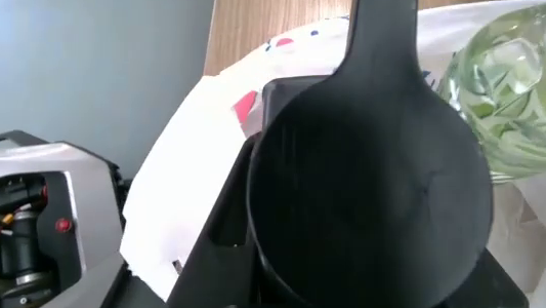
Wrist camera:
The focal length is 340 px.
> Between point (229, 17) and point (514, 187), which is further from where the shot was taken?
point (229, 17)
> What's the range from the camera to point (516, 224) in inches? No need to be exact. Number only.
11
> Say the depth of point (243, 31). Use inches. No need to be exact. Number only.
13
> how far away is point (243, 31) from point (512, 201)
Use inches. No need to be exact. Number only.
11
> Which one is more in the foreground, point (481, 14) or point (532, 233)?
point (481, 14)
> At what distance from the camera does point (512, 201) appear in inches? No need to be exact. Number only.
11
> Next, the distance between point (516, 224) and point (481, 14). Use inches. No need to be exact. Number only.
7
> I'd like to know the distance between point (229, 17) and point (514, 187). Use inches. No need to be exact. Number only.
12
